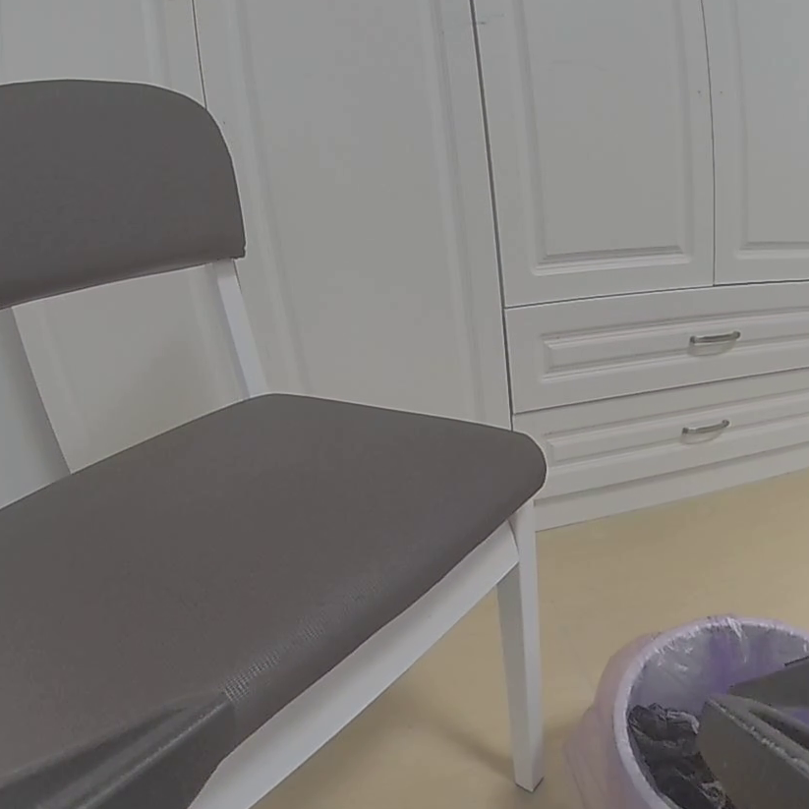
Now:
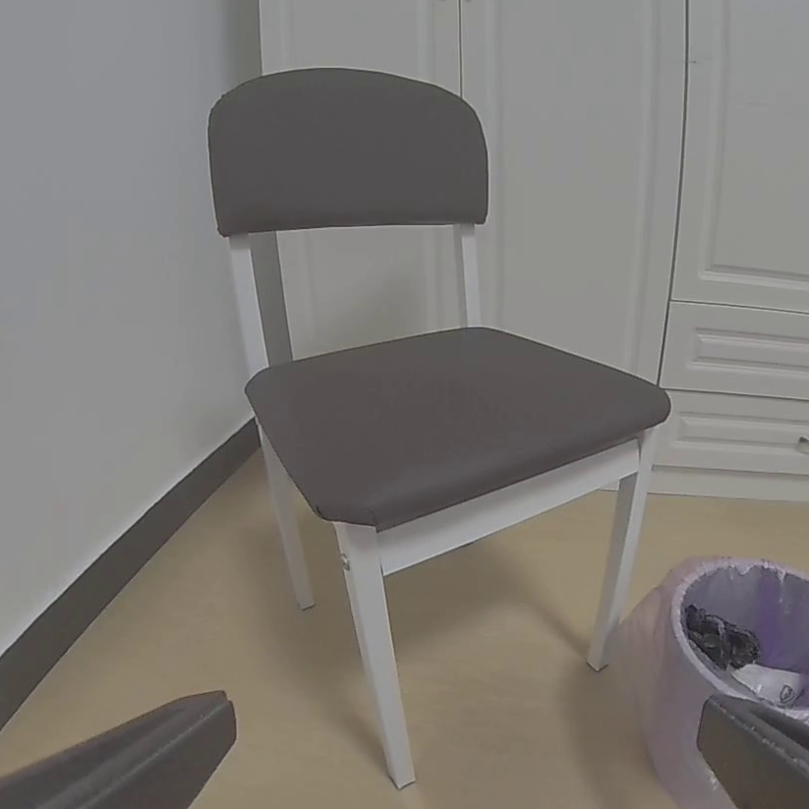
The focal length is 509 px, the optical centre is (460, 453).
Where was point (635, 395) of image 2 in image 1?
[495, 459]
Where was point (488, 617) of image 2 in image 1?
[377, 756]
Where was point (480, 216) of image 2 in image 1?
[236, 247]
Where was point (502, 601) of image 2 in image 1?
[389, 729]
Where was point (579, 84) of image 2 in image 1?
[349, 68]
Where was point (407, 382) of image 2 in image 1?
[138, 517]
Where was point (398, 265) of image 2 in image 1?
[166, 333]
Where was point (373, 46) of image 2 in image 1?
[95, 68]
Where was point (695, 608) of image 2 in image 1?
[644, 709]
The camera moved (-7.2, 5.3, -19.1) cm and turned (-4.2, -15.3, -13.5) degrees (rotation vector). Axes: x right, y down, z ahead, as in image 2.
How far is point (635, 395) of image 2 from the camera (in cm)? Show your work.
Same point in image 1: (495, 459)
Lens distortion: small
Corrected for the turn = (495, 459) rotated by (4.2, 15.3, 13.5) degrees = (638, 446)
Shift in y = 446 - 395 = 51 px
Pixels from centre = 446 - 453 = -7 px
Depth = (focal length * move down - pixels from centre * move ahead) / shift = (509 * 5.3 - (-7) * (-19.1)) / 51 = (2697.7 - 133.7) / 51 = 2564 / 51 = 50.3 cm
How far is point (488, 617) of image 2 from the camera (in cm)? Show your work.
Same point in image 1: (377, 756)
Lens distortion: too large to triangulate
Depth by eye ~ 82.5 cm
